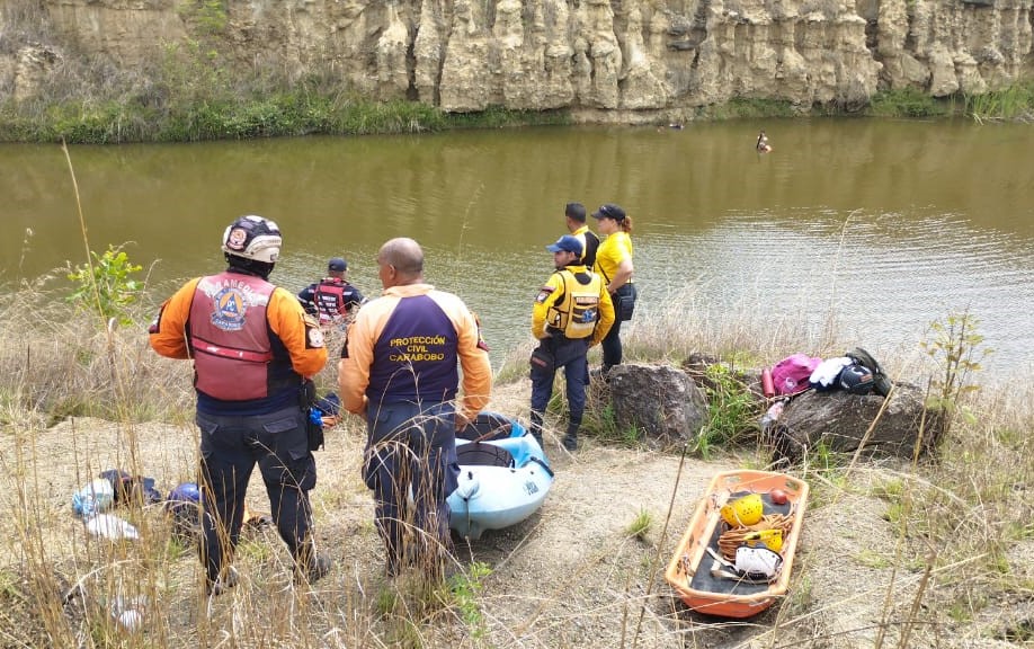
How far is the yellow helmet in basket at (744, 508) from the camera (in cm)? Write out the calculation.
Opposite edges: (720, 510), (763, 510)
Real span ≈ 20.5 cm
Span in pixels = 763 - 720 = 43 px
Focal length ≈ 850 px
Depth = focal length × real span / span in pixels = 850 × 20.5 / 43 = 405.2 cm
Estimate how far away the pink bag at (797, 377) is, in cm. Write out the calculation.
Opposite edges: (772, 366), (818, 366)
Real span ≈ 31.9 cm
Span in pixels = 818 - 772 = 46 px
Depth = focal length × real span / span in pixels = 850 × 31.9 / 46 = 589.5 cm
